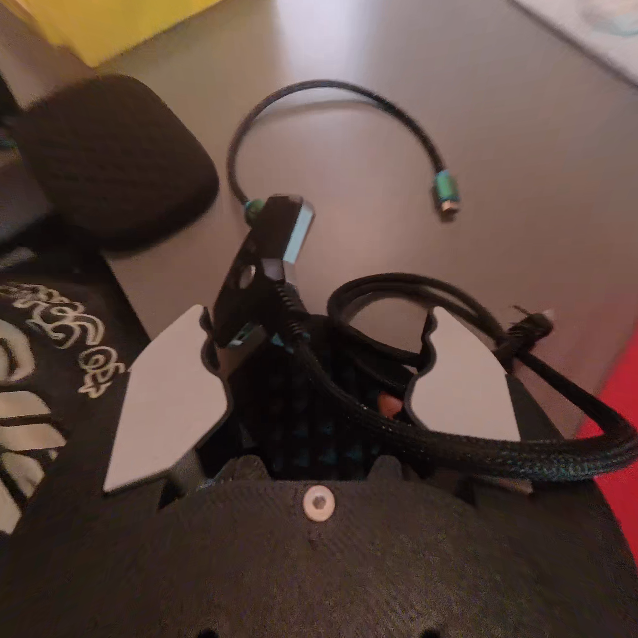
Measured from the camera, pixel [281, 73] is 0.290 meters away.
Measured from the camera, pixel [500, 423] is 0.069 meters away.
Measured from the camera, pixel [549, 340] is 0.207 meters away.
Measured from the camera, pixel [92, 366] is 0.182 meters away.
Measured from the camera, pixel [432, 226] is 0.236 meters away.
Measured from the camera, pixel [159, 99] is 0.248 meters away.
